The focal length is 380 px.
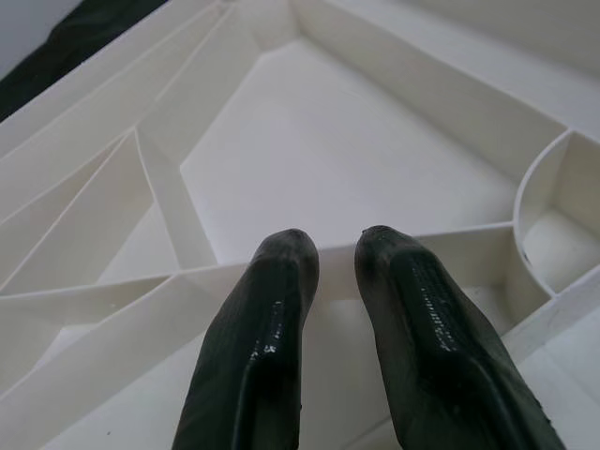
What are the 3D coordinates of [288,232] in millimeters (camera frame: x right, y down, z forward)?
(-3, 3, 96)

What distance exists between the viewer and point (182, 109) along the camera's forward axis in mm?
210

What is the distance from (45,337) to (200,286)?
0.079m

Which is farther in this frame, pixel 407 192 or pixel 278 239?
pixel 407 192

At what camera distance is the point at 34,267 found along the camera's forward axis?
162 mm

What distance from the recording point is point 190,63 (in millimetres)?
218

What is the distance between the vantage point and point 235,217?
16.3 centimetres

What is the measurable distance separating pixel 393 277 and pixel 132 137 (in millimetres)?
170

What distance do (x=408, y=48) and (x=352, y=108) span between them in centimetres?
3.4

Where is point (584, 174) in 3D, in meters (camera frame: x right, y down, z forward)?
(0.078, -0.013, 0.104)

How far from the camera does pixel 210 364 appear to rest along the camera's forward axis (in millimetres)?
62

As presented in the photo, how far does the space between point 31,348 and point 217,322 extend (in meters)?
0.130

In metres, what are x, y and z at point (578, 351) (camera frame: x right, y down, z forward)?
(0.068, 0.032, 0.093)

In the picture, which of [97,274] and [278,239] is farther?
[97,274]

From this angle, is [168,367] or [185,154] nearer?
[168,367]

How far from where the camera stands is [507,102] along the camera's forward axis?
0.125 m

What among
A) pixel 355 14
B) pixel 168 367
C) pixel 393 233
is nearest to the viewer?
pixel 393 233

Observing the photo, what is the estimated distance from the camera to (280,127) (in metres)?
0.192

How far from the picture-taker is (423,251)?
0.075 m

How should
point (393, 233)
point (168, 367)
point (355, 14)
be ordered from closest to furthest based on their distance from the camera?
point (393, 233), point (168, 367), point (355, 14)

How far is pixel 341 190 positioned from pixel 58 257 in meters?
0.129

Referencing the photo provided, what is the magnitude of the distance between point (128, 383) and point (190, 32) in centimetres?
19.8

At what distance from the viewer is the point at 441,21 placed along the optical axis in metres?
0.172
